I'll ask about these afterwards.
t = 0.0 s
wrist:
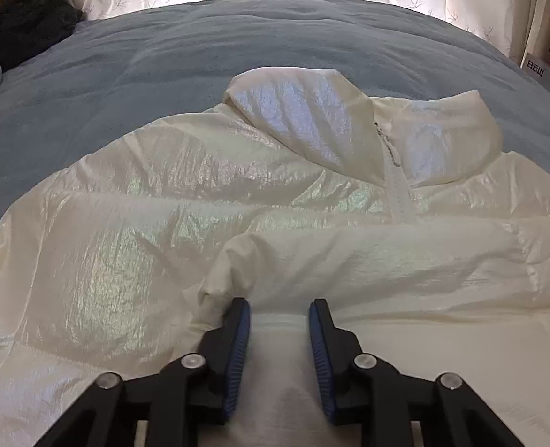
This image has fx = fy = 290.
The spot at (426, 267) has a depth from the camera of 15.2 cm.
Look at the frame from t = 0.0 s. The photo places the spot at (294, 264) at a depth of 14.6 cm.
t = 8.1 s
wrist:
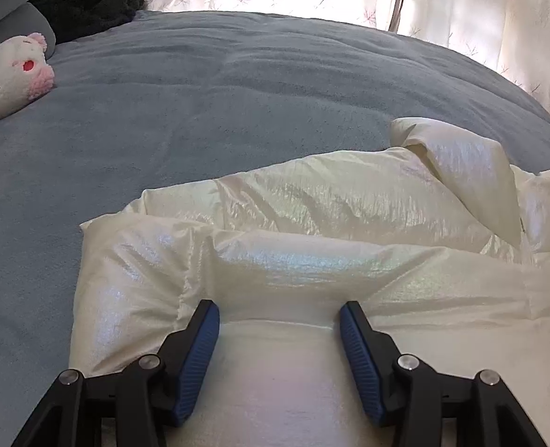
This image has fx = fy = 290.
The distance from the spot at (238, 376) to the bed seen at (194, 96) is 32.9 cm.
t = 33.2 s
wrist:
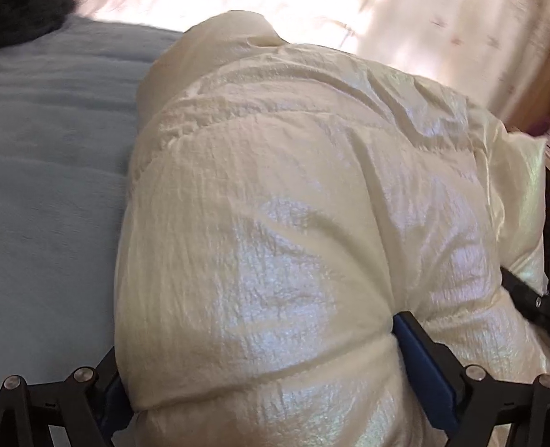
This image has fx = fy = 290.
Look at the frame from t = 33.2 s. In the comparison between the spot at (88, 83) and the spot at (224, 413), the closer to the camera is the spot at (224, 413).
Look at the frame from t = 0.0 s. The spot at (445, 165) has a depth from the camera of 20.8 cm.
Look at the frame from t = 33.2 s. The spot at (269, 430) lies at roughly 6.2 cm from the camera.
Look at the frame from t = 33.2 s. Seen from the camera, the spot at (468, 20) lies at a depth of 88.0 cm.
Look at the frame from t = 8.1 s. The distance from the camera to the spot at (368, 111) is 33.9 cm.
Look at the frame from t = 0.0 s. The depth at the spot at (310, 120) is 20.9 cm.
